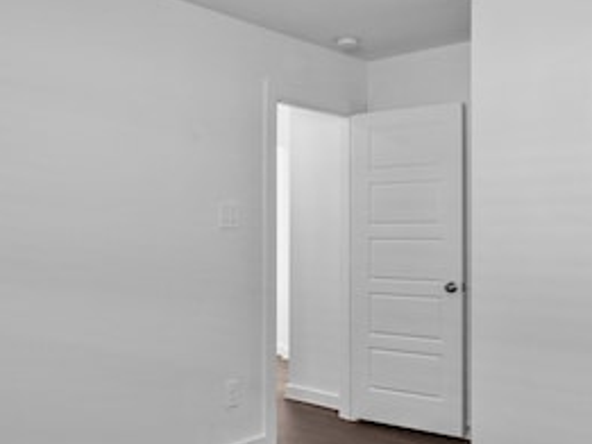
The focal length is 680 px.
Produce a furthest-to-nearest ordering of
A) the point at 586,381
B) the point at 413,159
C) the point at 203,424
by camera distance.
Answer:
the point at 413,159 > the point at 203,424 > the point at 586,381

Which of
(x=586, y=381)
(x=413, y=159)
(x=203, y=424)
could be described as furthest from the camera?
(x=413, y=159)

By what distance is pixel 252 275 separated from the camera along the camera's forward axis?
13.0 ft

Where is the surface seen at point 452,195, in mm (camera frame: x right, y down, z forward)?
(988, -164, 4296)

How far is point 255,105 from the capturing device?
13.1 feet

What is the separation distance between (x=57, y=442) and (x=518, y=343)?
7.16 feet

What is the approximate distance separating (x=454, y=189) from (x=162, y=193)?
1855 millimetres

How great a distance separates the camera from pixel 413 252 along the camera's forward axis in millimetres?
4412

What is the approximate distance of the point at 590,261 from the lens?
3.06m

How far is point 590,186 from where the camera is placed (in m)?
3.06

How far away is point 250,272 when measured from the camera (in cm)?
396

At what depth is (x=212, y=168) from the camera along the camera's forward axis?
376 centimetres

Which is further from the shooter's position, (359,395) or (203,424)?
(359,395)

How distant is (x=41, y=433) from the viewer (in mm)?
3017

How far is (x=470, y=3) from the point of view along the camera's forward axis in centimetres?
360

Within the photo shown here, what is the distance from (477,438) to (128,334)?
1.81 meters

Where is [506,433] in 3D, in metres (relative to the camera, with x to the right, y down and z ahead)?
(1.02, 1.03, 3.31)

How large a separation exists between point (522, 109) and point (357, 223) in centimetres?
162

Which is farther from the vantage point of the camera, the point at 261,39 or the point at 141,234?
the point at 261,39

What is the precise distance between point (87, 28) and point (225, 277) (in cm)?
149

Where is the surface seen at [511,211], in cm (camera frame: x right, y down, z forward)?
(105, -5, 331)

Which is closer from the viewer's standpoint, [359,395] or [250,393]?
[250,393]

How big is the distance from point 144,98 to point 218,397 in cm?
167
